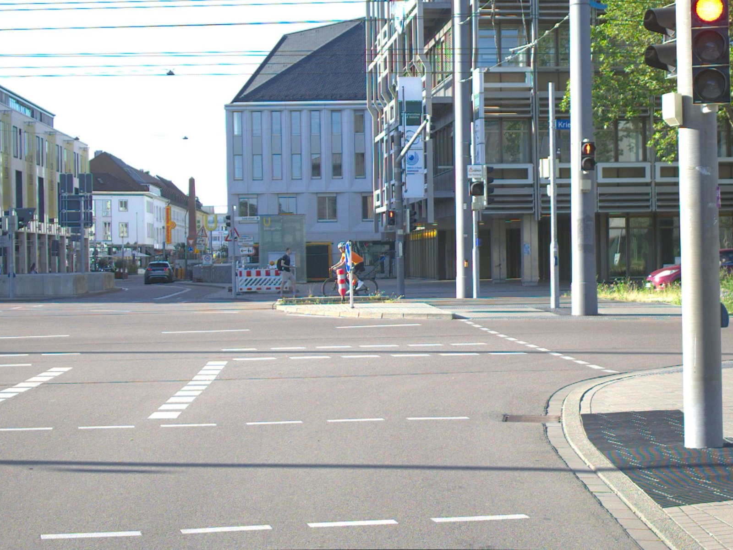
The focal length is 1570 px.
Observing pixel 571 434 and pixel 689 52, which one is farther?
pixel 689 52

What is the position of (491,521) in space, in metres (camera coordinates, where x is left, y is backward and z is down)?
(-0.70, -8.72, 1.36)

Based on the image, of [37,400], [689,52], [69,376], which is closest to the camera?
[37,400]

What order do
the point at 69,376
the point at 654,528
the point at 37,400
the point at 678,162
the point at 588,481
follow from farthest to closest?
the point at 678,162
the point at 69,376
the point at 37,400
the point at 588,481
the point at 654,528

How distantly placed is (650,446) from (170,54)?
2407cm

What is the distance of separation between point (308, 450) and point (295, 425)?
1.54 metres

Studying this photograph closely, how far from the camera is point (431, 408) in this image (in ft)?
47.3

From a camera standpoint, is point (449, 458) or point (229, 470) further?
point (449, 458)

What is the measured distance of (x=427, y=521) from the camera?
8638 millimetres

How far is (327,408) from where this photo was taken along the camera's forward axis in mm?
14435

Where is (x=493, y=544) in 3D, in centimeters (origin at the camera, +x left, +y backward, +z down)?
(-65, -796, 136)

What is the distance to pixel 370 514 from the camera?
884cm

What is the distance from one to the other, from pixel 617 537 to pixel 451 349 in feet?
45.5

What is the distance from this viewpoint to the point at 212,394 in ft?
52.2

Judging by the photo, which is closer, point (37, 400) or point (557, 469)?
point (557, 469)

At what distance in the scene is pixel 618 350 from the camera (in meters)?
21.9

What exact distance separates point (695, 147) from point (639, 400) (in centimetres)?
5977

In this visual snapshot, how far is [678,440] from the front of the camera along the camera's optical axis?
11998 mm

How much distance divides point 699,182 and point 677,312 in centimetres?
3857

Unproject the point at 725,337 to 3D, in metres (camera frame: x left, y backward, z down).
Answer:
(-5.59, -24.36, 0.96)

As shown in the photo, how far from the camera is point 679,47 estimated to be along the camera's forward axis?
203 ft

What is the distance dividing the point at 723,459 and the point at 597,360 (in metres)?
9.61

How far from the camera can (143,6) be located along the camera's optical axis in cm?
3385
